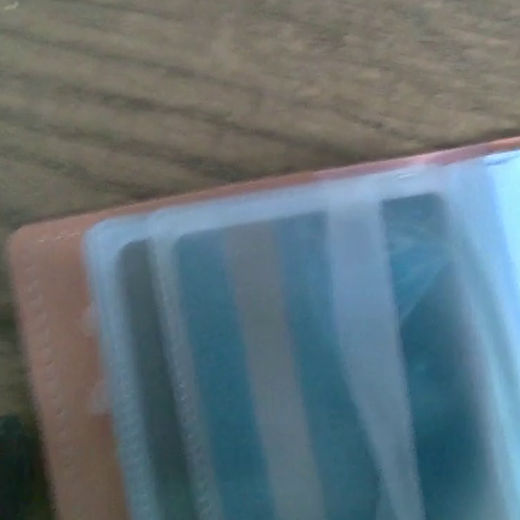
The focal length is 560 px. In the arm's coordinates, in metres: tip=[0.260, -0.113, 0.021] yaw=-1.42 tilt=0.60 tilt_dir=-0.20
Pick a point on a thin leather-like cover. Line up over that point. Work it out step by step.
Thin leather-like cover: pixel (44, 249)
Where the gripper would land: (284, 448)
Gap right in the image ≈ -0.042 m
Gap up in the image ≈ 0.035 m
Image right, in the arm's axes = (cos(yaw), sin(yaw)) = (cos(-1.42), sin(-1.42)) = (0.150, -0.989)
Image up, in the arm's axes = (-sin(yaw), cos(yaw)) = (0.989, 0.150)
Move = gap right * image right + gap up * image up = -0.042 * (0.150, -0.989) + 0.035 * (0.989, 0.150) = (0.028, 0.047) m
Goal = tip + move = (0.260, -0.113) + (0.028, 0.047) = (0.288, -0.066) m
Distance to move = sqrt(0.028^2 + 0.047^2) = 0.055 m
Lined up already (within 0.02 m)? 0.055 >= 0.02, so no
